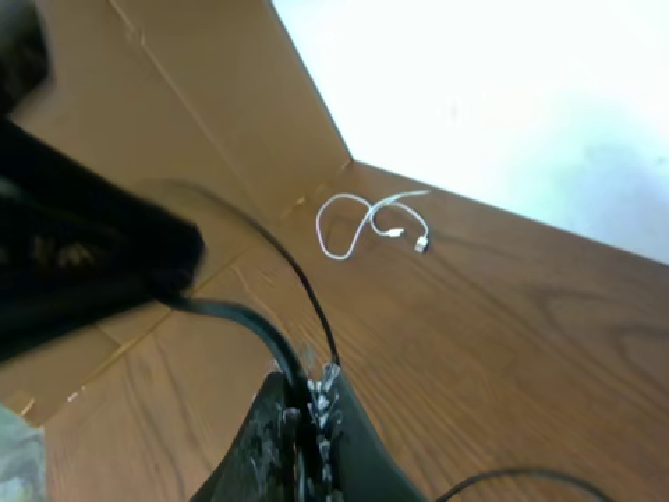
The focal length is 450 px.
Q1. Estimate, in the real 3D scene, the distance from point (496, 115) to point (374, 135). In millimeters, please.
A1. It comes to 310 millimeters.

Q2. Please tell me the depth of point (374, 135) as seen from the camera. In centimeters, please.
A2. Close to 83.4 centimeters.

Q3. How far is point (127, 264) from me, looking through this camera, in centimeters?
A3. That's 13.3 centimeters.

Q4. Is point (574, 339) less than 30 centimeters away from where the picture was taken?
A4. no

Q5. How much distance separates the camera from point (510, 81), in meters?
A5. The depth is 0.500 meters.

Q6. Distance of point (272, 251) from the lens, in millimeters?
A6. 870 millimeters from the camera.

